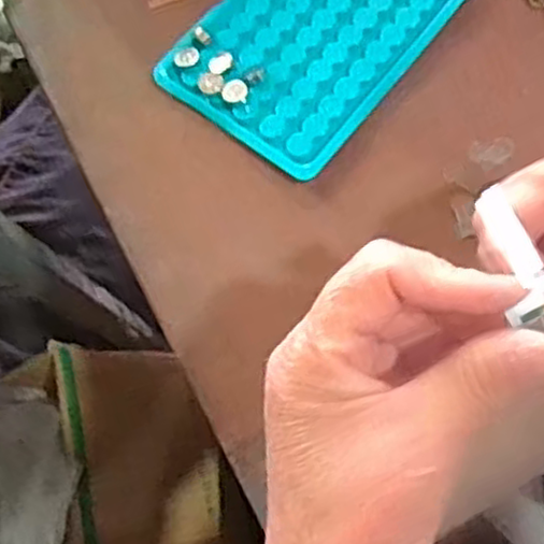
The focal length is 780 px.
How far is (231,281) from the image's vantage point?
333mm

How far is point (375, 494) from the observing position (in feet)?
0.690

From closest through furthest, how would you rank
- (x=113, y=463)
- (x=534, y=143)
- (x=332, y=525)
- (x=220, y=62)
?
(x=332, y=525) < (x=534, y=143) < (x=220, y=62) < (x=113, y=463)

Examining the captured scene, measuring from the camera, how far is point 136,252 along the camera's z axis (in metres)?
0.348

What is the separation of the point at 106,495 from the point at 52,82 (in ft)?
1.017

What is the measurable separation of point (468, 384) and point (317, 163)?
0.159 m

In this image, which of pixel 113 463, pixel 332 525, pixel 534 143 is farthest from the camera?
pixel 113 463

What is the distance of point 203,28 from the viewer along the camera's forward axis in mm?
374

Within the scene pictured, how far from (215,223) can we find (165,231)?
0.88 inches

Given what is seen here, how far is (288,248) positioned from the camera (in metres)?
0.333

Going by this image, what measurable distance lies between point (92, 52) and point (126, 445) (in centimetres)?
31.1

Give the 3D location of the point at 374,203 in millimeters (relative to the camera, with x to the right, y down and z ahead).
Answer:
(45, -30, 335)

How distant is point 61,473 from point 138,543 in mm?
91

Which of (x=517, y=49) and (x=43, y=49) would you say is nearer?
(x=517, y=49)

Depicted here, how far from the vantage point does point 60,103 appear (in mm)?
384

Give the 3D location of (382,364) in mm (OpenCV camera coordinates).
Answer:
(34, 29, 237)

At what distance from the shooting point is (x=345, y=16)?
36.7cm

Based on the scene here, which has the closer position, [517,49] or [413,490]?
[413,490]

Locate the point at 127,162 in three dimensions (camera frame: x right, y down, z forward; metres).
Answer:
(-0.063, -0.049, 0.360)

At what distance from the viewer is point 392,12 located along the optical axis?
0.362 m

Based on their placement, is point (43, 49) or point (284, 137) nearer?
point (284, 137)

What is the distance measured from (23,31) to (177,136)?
4.20 inches

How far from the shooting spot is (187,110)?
36.3cm
